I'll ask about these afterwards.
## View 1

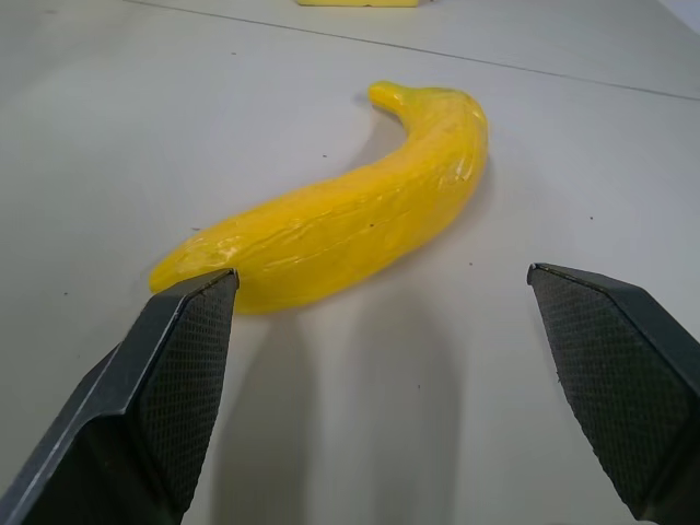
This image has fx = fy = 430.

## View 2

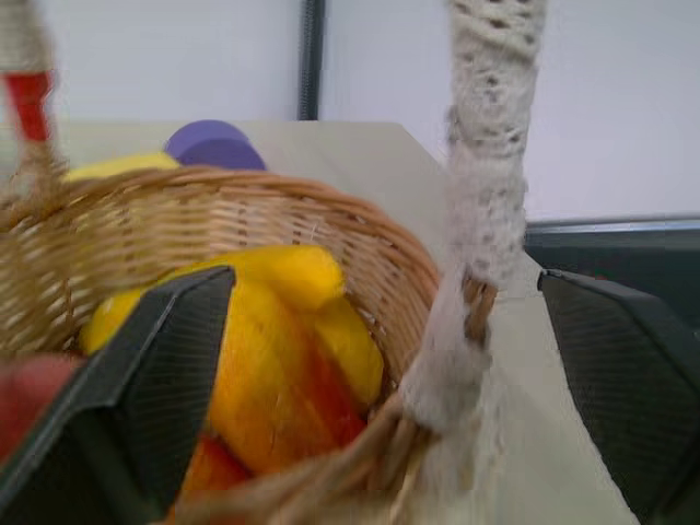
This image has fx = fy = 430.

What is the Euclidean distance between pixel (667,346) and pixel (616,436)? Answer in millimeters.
19mm
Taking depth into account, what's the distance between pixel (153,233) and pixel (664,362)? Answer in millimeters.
230mm
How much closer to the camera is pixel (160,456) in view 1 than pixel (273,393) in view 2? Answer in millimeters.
100mm
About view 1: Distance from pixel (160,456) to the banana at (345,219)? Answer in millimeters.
71mm
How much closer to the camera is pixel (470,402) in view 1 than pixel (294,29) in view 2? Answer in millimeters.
644mm
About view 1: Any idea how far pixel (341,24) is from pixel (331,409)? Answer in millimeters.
251mm
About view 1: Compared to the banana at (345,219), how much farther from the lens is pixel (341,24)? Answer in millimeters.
159mm
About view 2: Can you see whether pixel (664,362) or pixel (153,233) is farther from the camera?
Pixel (153,233)
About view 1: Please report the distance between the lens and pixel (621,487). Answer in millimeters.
68mm
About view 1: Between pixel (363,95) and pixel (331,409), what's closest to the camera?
Pixel (331,409)
